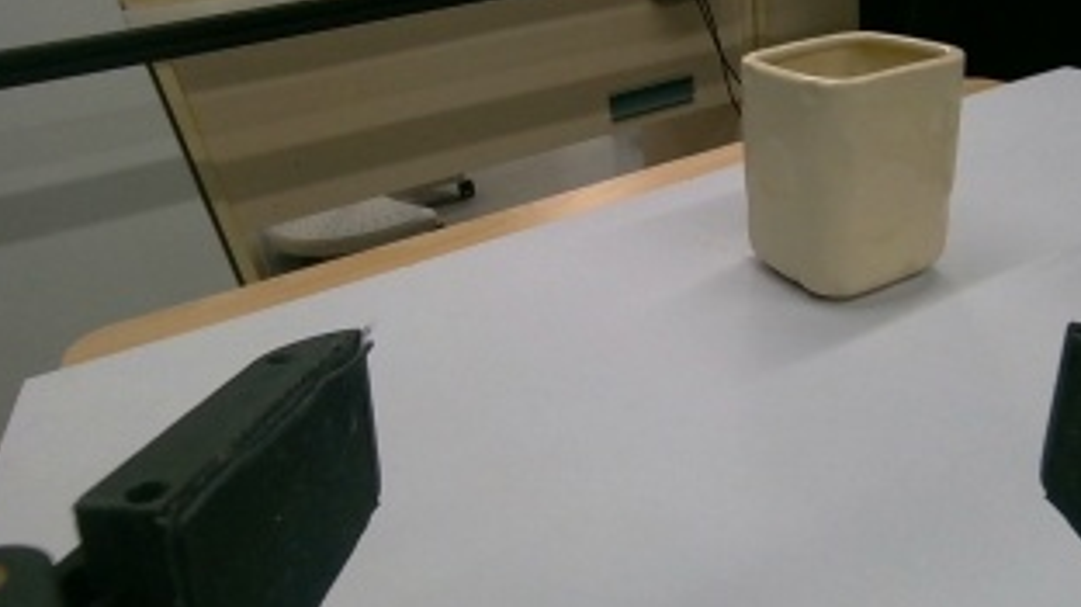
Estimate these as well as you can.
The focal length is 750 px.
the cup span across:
9.6 centimetres
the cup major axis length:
13.6 centimetres
